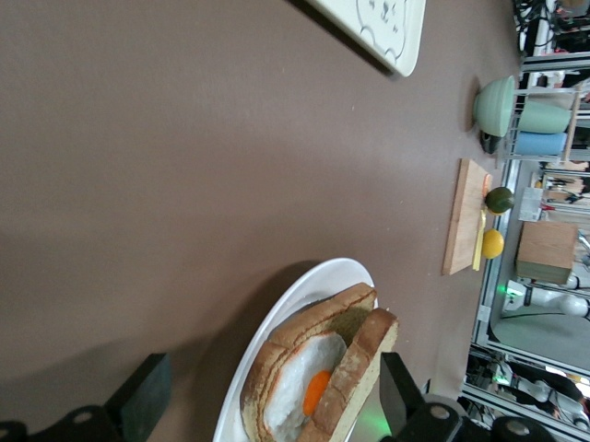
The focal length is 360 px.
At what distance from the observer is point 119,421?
11.1 centimetres

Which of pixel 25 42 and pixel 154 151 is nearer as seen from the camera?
pixel 25 42

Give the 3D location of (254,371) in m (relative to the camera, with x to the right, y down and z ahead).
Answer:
(-0.030, 0.101, 0.245)

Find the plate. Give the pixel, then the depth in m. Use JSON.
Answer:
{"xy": [304, 304], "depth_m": 0.290}

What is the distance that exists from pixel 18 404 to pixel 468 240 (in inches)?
33.78

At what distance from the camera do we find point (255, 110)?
0.227 meters

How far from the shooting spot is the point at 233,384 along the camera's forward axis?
0.202 metres

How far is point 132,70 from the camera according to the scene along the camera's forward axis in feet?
0.524

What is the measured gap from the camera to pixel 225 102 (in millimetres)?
206

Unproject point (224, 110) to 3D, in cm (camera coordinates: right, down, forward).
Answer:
(-4.3, -6.7, 20.7)

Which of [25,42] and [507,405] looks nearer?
[25,42]

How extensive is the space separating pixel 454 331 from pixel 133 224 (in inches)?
39.54

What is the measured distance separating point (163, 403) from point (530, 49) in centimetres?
150.1

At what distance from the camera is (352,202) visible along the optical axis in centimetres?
35.5

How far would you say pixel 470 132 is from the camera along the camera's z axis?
0.739 m

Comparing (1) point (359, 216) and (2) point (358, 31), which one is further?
(1) point (359, 216)

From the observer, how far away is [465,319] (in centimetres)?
108.7

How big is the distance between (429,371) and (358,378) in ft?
2.115
